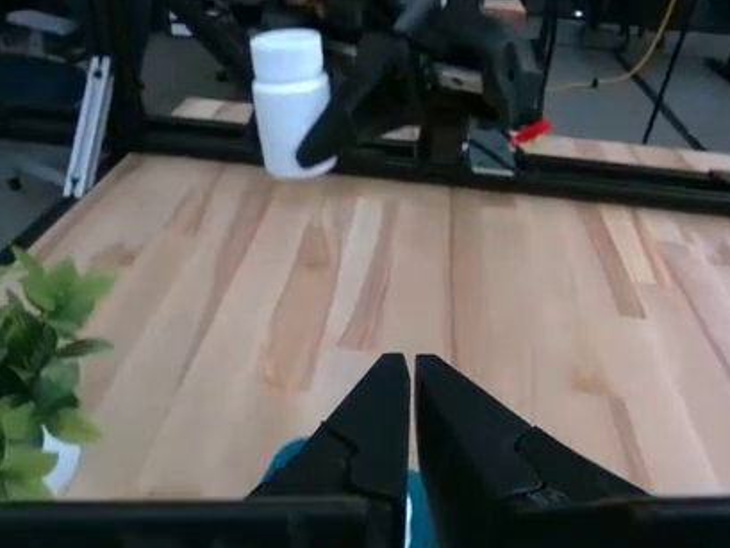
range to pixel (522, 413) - 15.4 in
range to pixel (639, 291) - 20.3 in
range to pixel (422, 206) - 24.2 in
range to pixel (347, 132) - 12.1 in
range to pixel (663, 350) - 17.8 in
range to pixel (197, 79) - 113.8 in
